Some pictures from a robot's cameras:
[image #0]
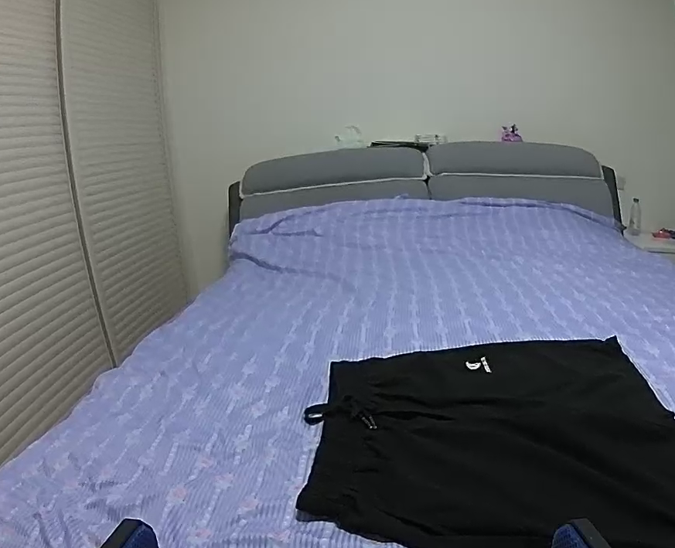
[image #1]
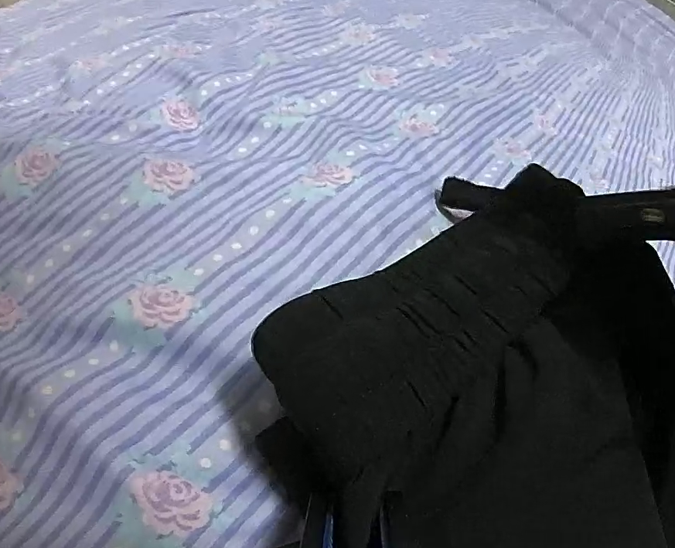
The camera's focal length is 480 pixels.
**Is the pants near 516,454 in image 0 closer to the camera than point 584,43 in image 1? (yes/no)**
yes

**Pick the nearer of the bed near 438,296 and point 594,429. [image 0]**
point 594,429

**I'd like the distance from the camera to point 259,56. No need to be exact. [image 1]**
about 0.3 metres

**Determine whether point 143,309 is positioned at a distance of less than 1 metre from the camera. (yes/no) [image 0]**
no

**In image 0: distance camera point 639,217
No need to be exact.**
about 2.3 metres

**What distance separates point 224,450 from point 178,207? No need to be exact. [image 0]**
about 2.2 metres

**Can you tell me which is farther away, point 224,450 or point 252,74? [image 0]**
point 252,74

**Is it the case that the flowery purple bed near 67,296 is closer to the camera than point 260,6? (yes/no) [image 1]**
yes

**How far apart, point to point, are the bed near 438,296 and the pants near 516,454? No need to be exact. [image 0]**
about 0.6 metres

